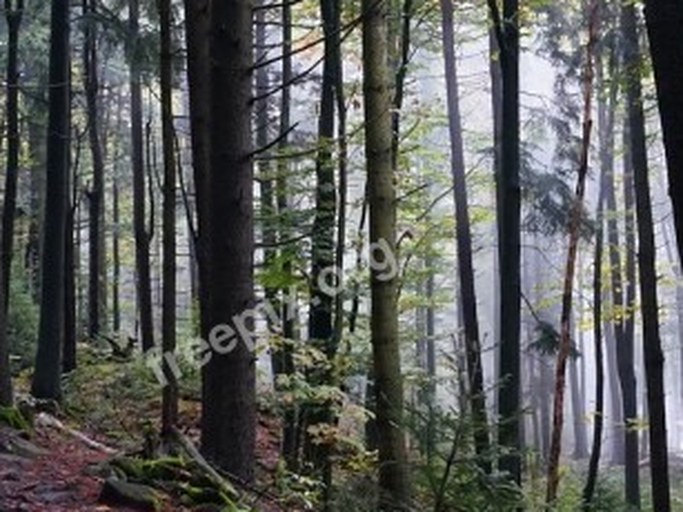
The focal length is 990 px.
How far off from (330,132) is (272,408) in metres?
6.61

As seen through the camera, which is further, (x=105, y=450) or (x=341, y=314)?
(x=341, y=314)

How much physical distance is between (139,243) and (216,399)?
11487 millimetres

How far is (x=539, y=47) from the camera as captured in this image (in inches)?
1064

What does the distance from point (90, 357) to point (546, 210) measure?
10493 millimetres

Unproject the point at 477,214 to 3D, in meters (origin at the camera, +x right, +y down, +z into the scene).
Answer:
(3.63, -1.03, 26.99)

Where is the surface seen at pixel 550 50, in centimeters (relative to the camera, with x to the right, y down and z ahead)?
(540, -523, 2664)

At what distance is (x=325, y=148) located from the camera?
42.3 feet

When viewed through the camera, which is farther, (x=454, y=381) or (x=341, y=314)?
(x=341, y=314)

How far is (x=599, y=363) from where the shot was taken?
2175 centimetres

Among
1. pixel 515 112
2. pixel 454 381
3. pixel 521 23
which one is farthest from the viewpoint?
pixel 521 23

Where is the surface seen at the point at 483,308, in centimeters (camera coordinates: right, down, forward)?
(818, 313, 5727)

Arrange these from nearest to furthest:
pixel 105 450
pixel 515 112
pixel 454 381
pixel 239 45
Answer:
pixel 454 381, pixel 239 45, pixel 105 450, pixel 515 112

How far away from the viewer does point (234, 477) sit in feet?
29.8

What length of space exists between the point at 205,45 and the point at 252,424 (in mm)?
4123

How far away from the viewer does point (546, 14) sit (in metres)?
26.7

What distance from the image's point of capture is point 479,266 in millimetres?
67484

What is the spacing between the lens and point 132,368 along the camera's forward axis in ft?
66.0

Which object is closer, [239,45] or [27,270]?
[239,45]

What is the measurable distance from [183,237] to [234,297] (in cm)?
3797

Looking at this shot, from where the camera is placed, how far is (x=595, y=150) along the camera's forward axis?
3183 centimetres

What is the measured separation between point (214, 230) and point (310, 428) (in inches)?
84.2

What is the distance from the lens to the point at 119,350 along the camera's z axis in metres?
22.9
